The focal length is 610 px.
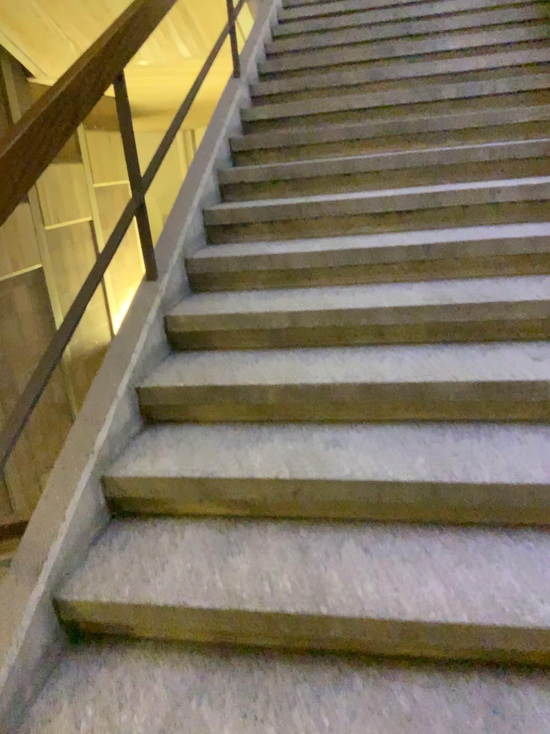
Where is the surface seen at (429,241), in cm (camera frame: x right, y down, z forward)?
(62, -47, 242)

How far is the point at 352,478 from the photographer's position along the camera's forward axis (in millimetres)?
1656

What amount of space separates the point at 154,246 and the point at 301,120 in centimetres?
149

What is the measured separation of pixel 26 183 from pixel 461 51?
122 inches

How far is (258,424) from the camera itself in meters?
1.95

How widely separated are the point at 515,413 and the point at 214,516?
3.08 ft

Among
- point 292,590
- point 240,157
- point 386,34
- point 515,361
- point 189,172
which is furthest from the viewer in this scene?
point 386,34

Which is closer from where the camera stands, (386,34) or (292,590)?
(292,590)

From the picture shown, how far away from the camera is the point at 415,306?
2.11 metres

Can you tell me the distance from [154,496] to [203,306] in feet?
2.51

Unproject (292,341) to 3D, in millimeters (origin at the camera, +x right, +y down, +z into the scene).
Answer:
(67, -64, 2199)

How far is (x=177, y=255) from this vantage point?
2.50 metres

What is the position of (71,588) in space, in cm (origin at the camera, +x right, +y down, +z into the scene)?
(-50, 57, 151)

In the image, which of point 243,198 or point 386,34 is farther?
point 386,34

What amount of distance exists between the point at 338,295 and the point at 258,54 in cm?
251

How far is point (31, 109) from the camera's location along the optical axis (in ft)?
5.22

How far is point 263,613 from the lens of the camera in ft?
4.64

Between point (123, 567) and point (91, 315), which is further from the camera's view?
point (91, 315)

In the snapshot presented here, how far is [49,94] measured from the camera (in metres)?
1.66

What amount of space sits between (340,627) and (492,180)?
6.91 feet

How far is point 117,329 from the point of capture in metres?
2.09

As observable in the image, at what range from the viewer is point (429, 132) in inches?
124

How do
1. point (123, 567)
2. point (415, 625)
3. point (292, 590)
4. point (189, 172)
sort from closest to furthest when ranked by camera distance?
1. point (415, 625)
2. point (292, 590)
3. point (123, 567)
4. point (189, 172)
